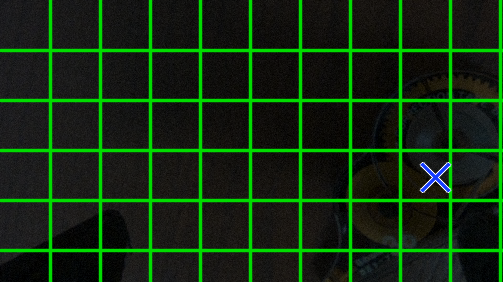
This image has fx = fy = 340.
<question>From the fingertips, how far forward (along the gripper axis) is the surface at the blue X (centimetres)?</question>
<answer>1.4</answer>
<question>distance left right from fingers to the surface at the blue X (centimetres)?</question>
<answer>right: 4.4</answer>
